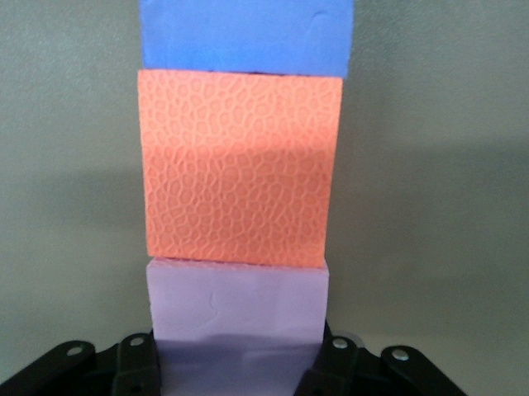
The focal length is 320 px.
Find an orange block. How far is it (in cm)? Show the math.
Position in the image: (240, 146)
Edges: (144, 164), (331, 172)
Span in pixels = √((331 - 144)² + (172 - 164)²) = 187 px
True span ≈ 5.2 cm
Distance = focal length · true span / span in pixels = 320 · 5.2 / 187 = 8.9 cm
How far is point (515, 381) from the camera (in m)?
0.186
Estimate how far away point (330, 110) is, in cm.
8.3
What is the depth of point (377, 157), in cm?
15.3
